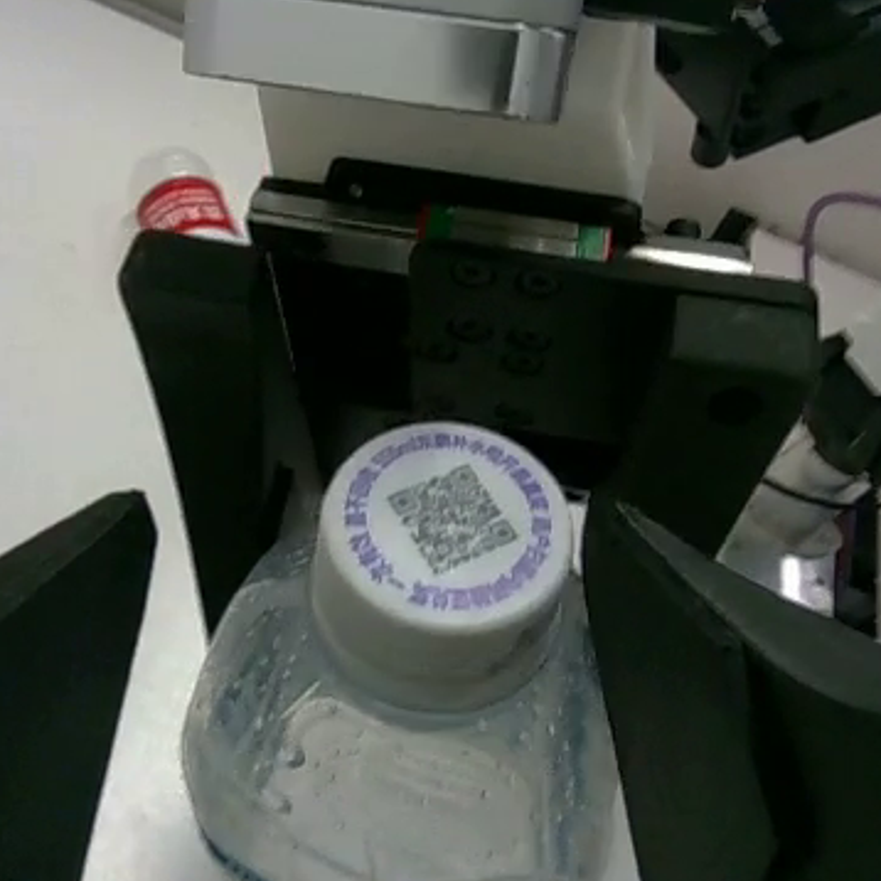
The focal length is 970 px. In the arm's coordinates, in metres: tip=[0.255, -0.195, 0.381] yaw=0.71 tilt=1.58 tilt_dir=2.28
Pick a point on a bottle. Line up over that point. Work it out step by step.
Bottle: pixel (399, 766)
Where the gripper would land: (356, 516)
Gap right in the image ≈ 0.006 m
Gap up in the image ≈ -0.039 m
Image right, in the arm's axes = (cos(yaw), sin(yaw)) = (cos(0.71), sin(0.71)) = (0.758, 0.652)
Image up, in the arm's axes = (-sin(yaw), cos(yaw)) = (-0.652, 0.758)
Move = gap right × image right + gap up × image up = 0.006 × (0.758, 0.652) + (-0.039) × (-0.652, 0.758) = (0.030, -0.026) m
Goal = tip + move = (0.255, -0.195) + (0.030, -0.026) = (0.285, -0.221) m
Length of the move = √(0.030² + (-0.026)²) = 0.040 m
Lined up before moving (within 0.02 m)? 0.040 ≥ 0.02, so no
